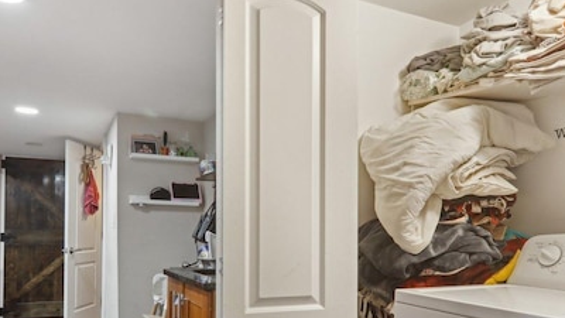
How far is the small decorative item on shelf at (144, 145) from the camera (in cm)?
397.6
